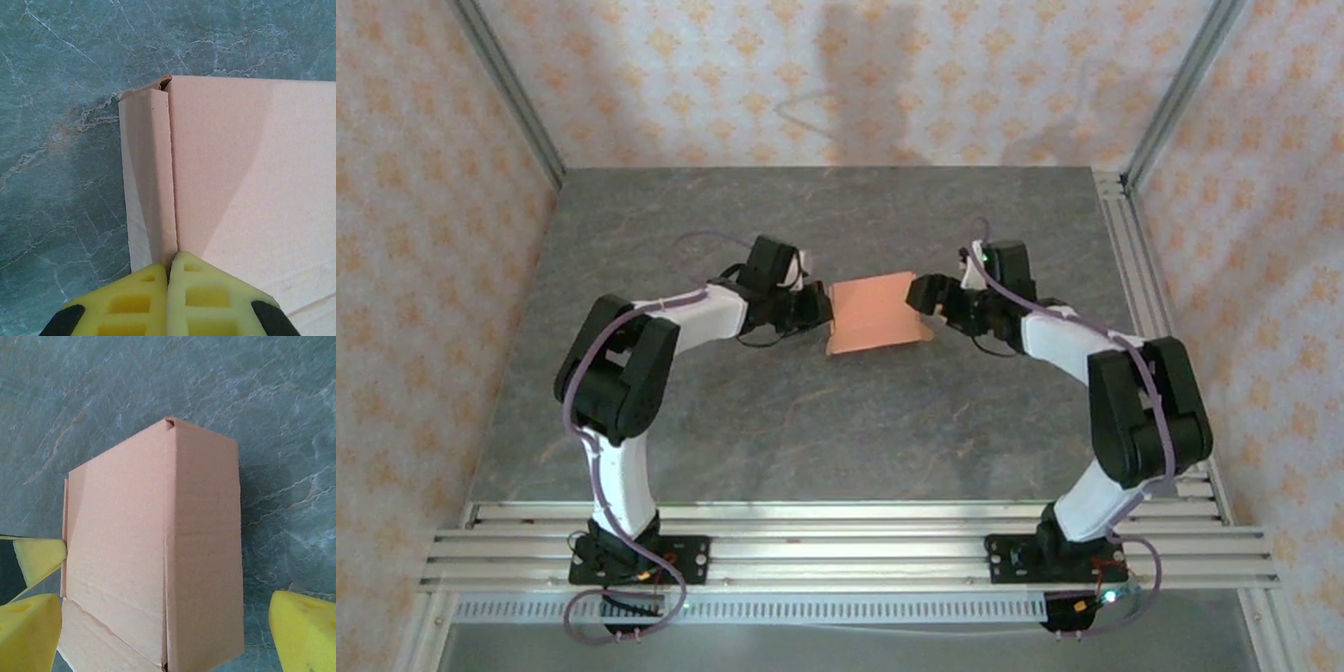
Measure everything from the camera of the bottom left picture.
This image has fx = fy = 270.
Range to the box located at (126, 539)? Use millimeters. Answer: ~128 mm
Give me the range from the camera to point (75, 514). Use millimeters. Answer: ~199 mm
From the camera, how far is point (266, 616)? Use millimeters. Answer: ~150 mm
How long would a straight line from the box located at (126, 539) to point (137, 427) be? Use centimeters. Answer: ~13.5 cm
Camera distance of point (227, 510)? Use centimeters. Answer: ~11.6 cm
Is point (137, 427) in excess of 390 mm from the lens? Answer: no
